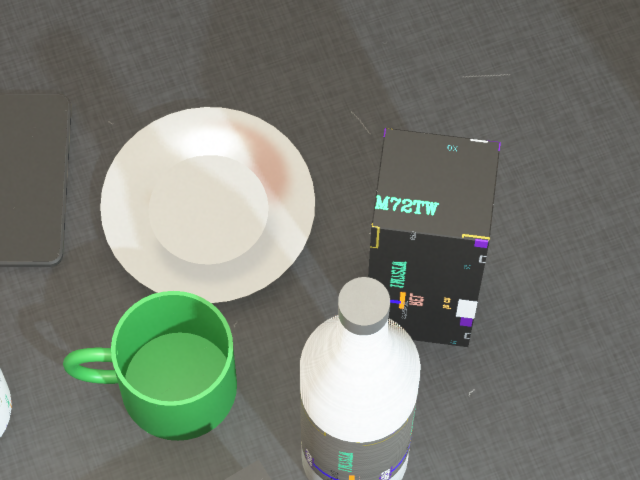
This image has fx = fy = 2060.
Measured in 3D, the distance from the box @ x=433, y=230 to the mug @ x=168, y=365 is 0.3 metres.
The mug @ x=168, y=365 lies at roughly 1.5 metres from the camera.
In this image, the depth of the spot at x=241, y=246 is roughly 1.5 metres.
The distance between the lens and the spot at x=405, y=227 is 1.3 metres.
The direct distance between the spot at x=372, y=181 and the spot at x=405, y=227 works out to 0.2 metres.
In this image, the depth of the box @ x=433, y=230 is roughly 1.3 metres.
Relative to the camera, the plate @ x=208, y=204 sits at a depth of 1.5 metres.
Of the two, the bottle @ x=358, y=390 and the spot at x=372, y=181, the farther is the spot at x=372, y=181.
